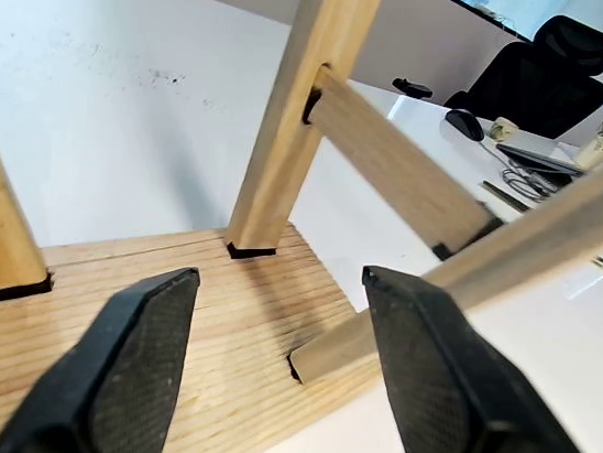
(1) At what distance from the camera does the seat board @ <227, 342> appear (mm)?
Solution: Roughly 175 millimetres.
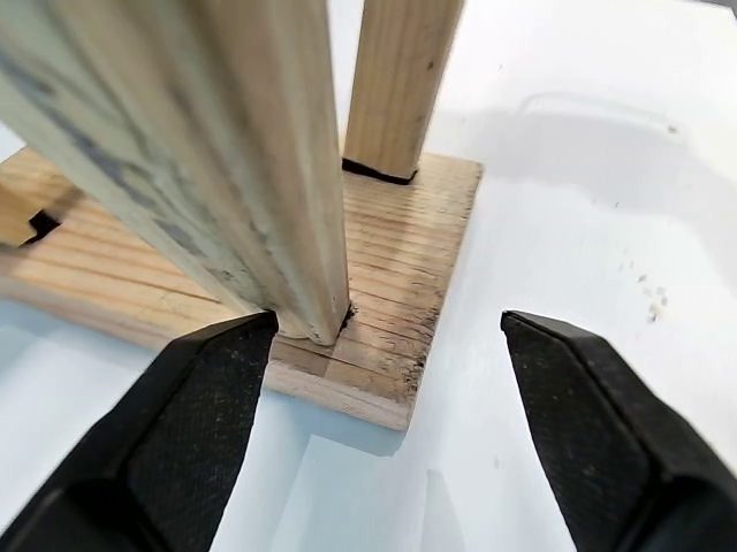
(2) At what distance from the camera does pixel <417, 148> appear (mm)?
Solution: Roughly 167 millimetres.
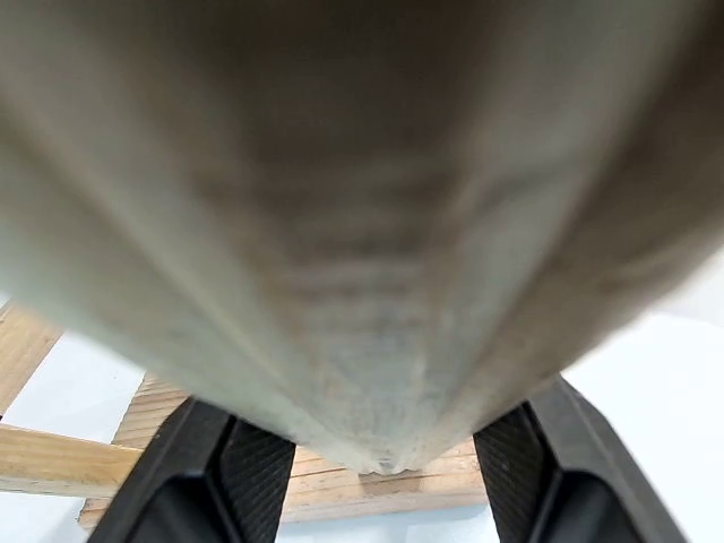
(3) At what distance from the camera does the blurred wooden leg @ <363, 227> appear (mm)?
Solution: Roughly 38 millimetres.
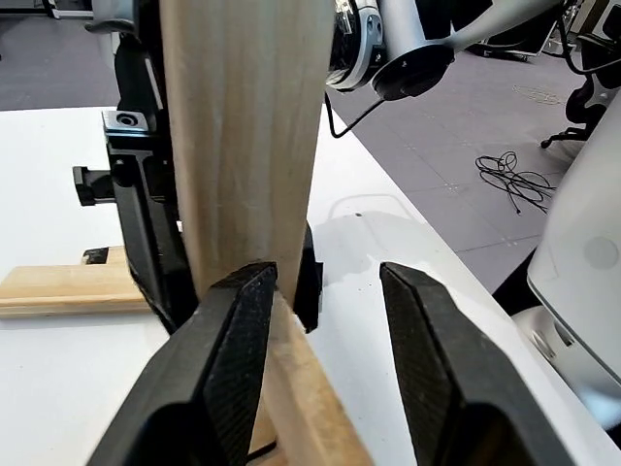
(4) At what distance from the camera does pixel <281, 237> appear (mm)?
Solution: Roughly 110 millimetres.
